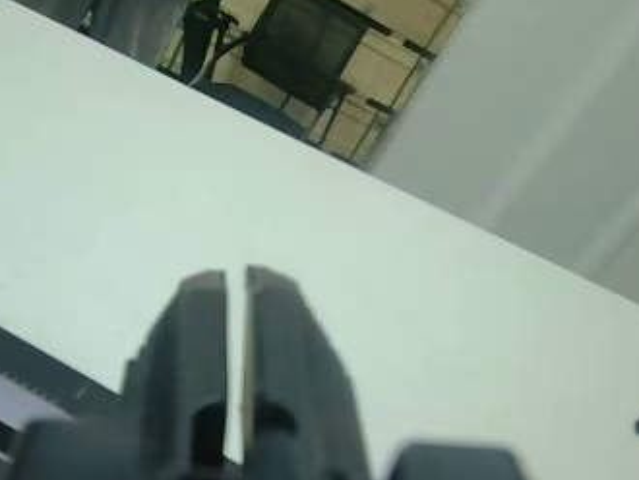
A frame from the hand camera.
What depth does the camera see pixel <24, 393> at? Roughly is fine.
Answer: 0.12 metres.
depth from camera for pixel <80, 250>
Roughly is fine.
Answer: 0.24 metres.
Pixel <556, 101> is how far from the camera? Roughly is fine.
Answer: 2.16 metres.
depth from camera for pixel <101, 140>
Roughly is fine.
Answer: 0.35 metres.
What's the distance to pixel <589, 359> from the camera position? Roughly is fine.
Answer: 0.46 metres.
Of pixel <308, 264> and pixel <438, 10>, is the latter farther from the camera? Write 1 for yes and 0 for no.
Answer: 1
